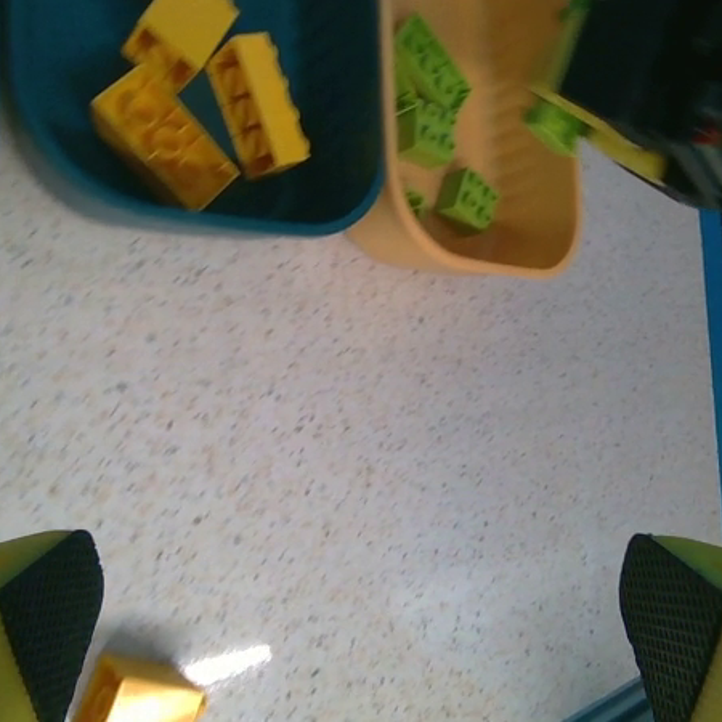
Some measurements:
Suppose you stand behind the camera facing the same way. Which shoulder, right or left, is the orange-yellow lego near (143, 121) farther from?
right

If I stand where the camera is, which way do I move my hand to go from the orange-yellow lego near (143, 121) to the green lego near (467, 201), right or left?
right

